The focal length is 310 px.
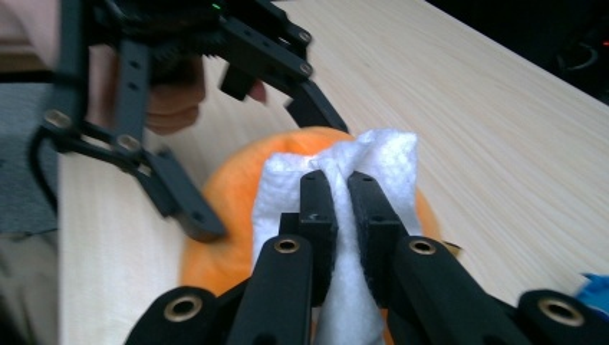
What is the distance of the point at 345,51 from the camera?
43.1 centimetres

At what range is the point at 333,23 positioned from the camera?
48.9cm

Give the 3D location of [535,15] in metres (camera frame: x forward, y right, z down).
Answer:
(1.374, 1.023, -0.697)

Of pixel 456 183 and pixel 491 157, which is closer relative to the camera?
pixel 456 183

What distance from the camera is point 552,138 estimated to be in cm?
33.9

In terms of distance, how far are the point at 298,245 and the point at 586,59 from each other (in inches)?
78.64

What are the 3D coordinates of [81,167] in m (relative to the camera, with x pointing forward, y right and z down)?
(0.251, -0.181, -0.004)

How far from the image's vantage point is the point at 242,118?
0.313 m

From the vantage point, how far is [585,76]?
147.2 cm

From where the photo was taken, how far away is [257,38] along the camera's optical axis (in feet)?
0.523

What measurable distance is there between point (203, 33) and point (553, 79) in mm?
495

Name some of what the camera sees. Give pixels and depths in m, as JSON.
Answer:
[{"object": "white wipe", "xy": [388, 166], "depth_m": 0.115}]

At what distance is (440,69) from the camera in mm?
422

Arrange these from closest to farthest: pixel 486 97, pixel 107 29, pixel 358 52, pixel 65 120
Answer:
pixel 65 120 < pixel 107 29 < pixel 486 97 < pixel 358 52

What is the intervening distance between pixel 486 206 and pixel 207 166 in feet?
0.786

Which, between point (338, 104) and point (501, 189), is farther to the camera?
point (338, 104)

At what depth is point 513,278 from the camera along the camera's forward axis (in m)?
0.222

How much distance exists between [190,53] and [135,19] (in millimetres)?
30
